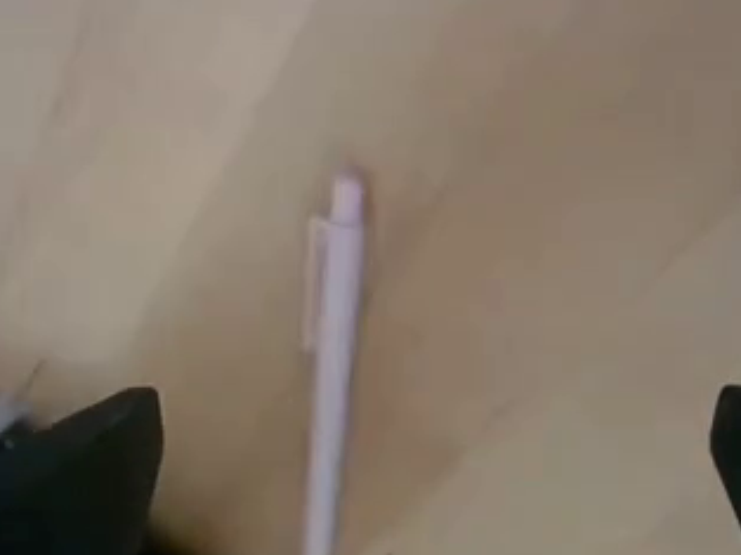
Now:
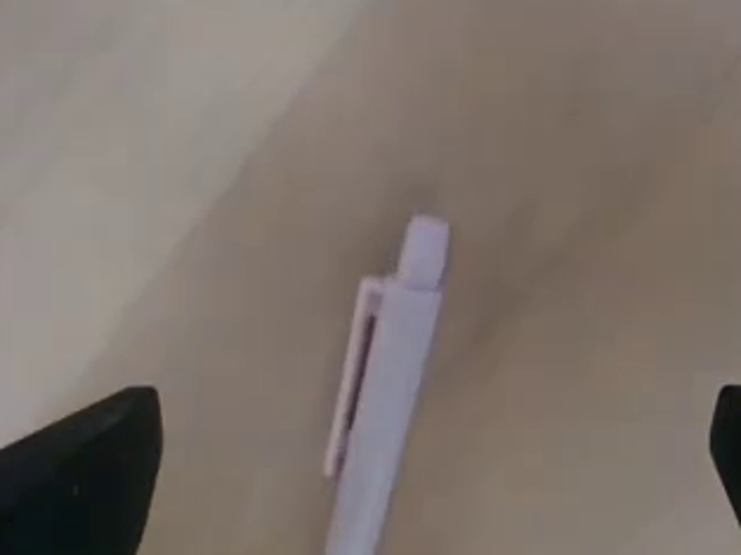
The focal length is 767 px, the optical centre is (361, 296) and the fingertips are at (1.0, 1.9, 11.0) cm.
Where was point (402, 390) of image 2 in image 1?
[345, 294]
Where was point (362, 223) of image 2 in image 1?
[309, 176]
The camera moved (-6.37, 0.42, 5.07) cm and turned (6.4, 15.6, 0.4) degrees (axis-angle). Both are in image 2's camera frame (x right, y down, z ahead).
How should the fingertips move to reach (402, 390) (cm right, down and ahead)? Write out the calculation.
In image 1: (345, 294)
Lens distortion: small
With the camera's turn undone = (345, 294) rotated by (-6.4, -15.6, -0.4) degrees = (129, 383)
Shift in x = 129 − 402 = -273 px
Pixels from centre = 129 − 361 = -232 px
Depth = (focal length × move right − pixels from centre × move ahead) / shift = (767 × (-6.37) − (-232) × 5.07) / (-273) = (-4885.79 − (-1176.24)) / (-273) = -3709.55 / (-273) = 13.6 cm
Right of the camera = (x − centre x) × depth / focal length = (402 − 361) × 13.6 / 767 = 0.7 cm
Down from the camera = (y − centre y) × depth / focal length = (390 − 296) × 13.6 / 767 = 1.7 cm
From the fingertips = (right, down, depth) − fingertips = (0.7, 1.7, 13.6) − (1.0, 1.9, 11.0) = (-0.3, -0.2, 2.6) cm
Would the fingertips close on that exact spot? no
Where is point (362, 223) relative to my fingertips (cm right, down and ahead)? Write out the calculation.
In image 1: (309, 176)
Lens distortion: small
With the camera's turn undone = (309, 176) rotated by (-6.4, -15.6, -0.4) degrees = (91, 260)
Shift in x = 91 − 362 = -271 px
Pixels from centre = 91 − 361 = -270 px
Depth = (focal length × move right − pixels from centre × move ahead) / shift = (767 × (-6.37) − (-270) × 5.07) / (-271) = (-4885.79 − (-1368.9)) / (-271) = -3516.89 / (-271) = 13.0 cm
Right of the camera = (x − centre x) × depth / focal length = (362 − 361) × 13.0 / 767 = 0.0 cm
Down from the camera = (y − centre y) × depth / focal length = (223 − 296) × 13.0 / 767 = -1.2 cm
From the fingertips = (right, down, depth) − fingertips = (0.0, -1.2, 13.0) − (1.0, 1.9, 11.0) = (-1.0, -3.1, 2.0) cm
Would the fingertips close on that exact spot? no
